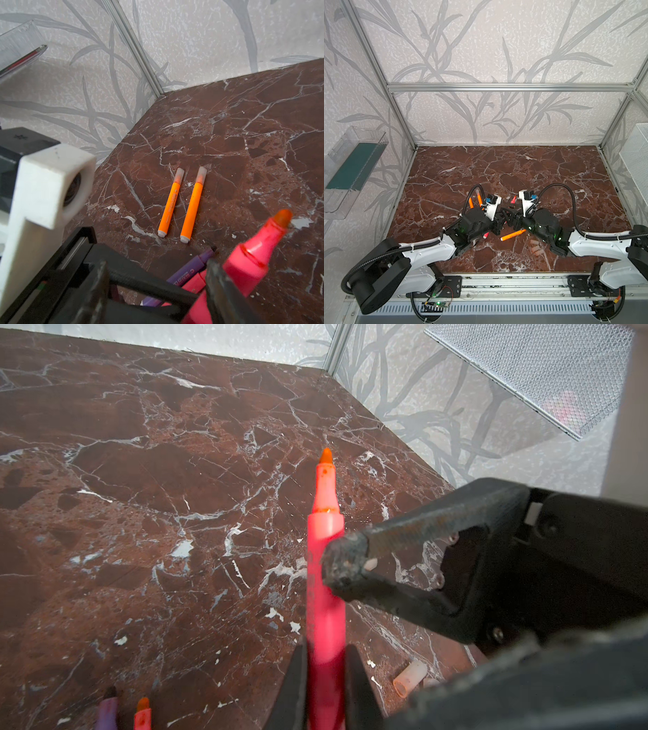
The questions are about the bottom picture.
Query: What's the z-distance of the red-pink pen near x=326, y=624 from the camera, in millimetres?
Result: 86 mm.
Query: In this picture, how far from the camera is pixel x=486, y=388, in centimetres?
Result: 52.5 cm.
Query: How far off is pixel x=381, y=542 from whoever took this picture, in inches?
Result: 3.2 in.
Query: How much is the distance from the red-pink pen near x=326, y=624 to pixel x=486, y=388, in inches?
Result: 26.0 in.
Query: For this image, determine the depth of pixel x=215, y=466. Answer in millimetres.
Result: 300 mm.
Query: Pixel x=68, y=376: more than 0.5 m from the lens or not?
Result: No.
